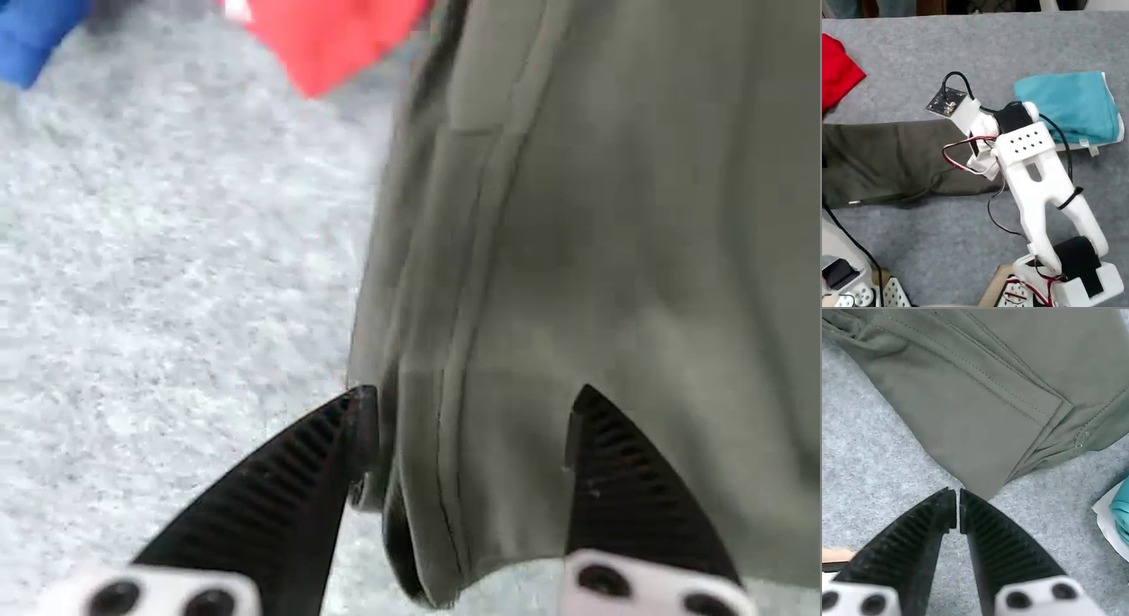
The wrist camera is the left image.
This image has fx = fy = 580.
In camera coordinates, the red shirt at [334, 39] has a depth of 0.10 m.
The distance from the red shirt at [334, 39] to the spot at [359, 588] is 0.17 m.
Measured point to point, the spot at [279, 216] and the spot at [573, 165] are 0.06 m apart.
The z-distance from the camera to the spot at [279, 216] is 0.13 m.
The depth of the spot at [573, 165] is 0.12 m.
